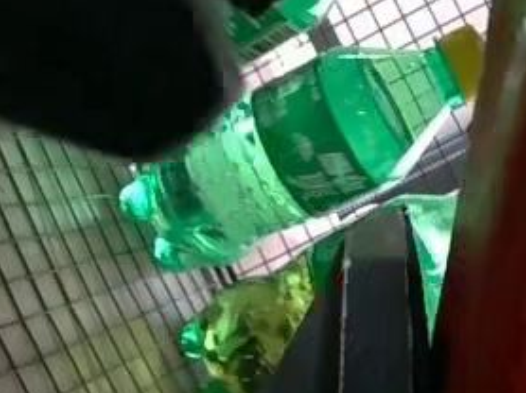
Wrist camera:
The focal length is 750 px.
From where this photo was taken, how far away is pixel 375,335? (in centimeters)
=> 7.0
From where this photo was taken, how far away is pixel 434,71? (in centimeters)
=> 29.4
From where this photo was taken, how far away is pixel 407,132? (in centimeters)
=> 28.3
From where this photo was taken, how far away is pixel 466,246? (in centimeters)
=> 5.7
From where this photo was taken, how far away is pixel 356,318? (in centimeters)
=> 7.2
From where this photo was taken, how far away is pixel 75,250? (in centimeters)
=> 26.4
